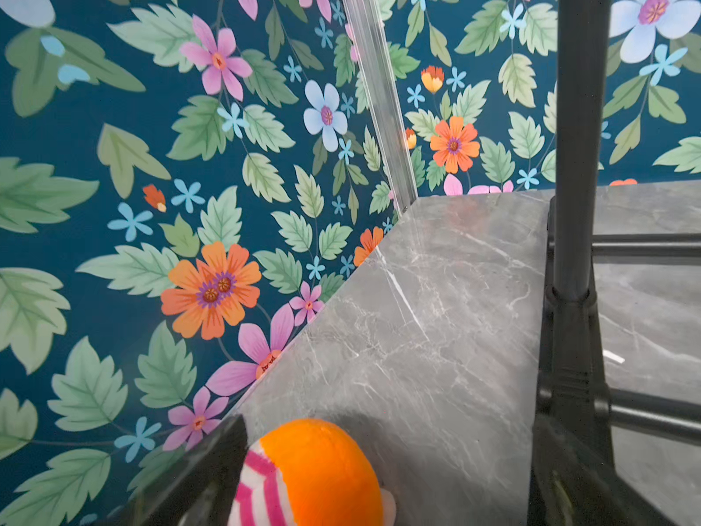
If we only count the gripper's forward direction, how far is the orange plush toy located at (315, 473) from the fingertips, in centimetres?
2.4
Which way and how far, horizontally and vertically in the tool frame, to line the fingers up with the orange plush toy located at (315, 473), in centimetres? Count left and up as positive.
(3.8, -6.3)
